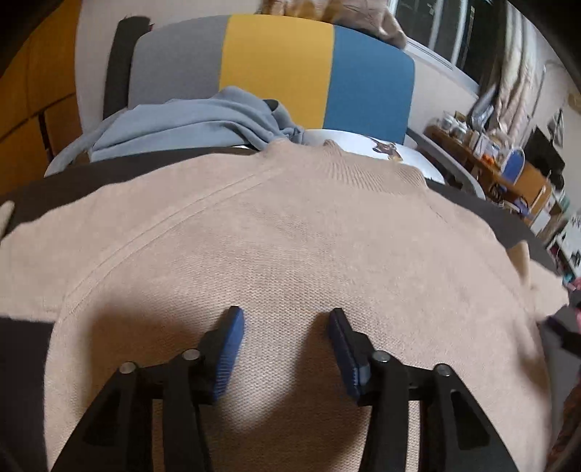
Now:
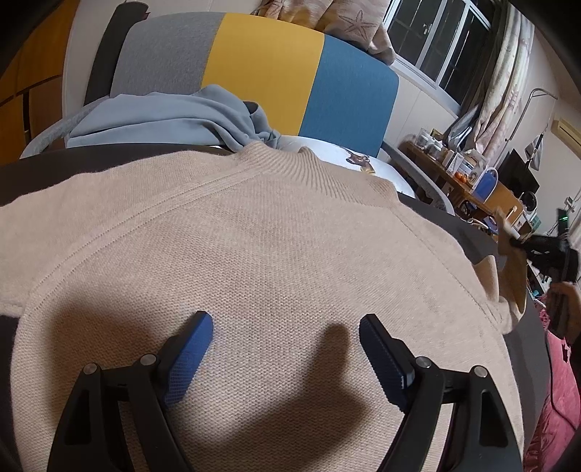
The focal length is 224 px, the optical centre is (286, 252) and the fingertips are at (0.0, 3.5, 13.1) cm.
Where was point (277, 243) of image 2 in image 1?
[306, 238]
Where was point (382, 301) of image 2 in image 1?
[413, 292]
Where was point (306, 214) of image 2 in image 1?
[333, 207]
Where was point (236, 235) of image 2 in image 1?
[264, 231]
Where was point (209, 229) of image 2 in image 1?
[238, 227]
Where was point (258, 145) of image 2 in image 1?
[282, 141]
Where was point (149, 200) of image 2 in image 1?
[179, 203]
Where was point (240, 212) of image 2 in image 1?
[268, 209]
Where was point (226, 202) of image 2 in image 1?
[254, 200]
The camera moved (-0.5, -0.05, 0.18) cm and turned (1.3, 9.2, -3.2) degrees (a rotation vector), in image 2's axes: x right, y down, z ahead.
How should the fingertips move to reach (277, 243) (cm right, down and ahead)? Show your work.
Match in image 1: (306, 238)
Lens distortion: small
With the camera's turn undone = (306, 238) rotated by (-1.3, -9.2, 3.2) degrees = (271, 243)
Shift in x = 271 - 277 = -6 px, too small to triangulate
Depth ≈ 16.6 cm
Right of the camera = (x - centre x) × depth / focal length = (277 - 286) × 16.6 / 224 = -0.7 cm
Down from the camera = (y - centre y) × depth / focal length = (243 - 252) × 16.6 / 224 = -0.7 cm
From the fingertips = (right, down, depth) - fingertips = (-0.7, -0.7, 16.6) - (0.0, 3.5, 13.1) = (-0.7, -4.2, 3.5) cm
Would closing now pinch that exact spot? no
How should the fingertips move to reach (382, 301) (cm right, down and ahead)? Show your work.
Match in image 1: (413, 292)
Lens distortion: too large to triangulate
Depth ≈ 15.7 cm
Right of the camera ≈ 7.4 cm
Down from the camera ≈ 3.8 cm
From the fingertips = (right, down, depth) - fingertips = (7.4, 3.8, 15.7) - (0.0, 3.5, 13.1) = (7.4, 0.3, 2.6) cm
Would closing now pinch that exact spot? no
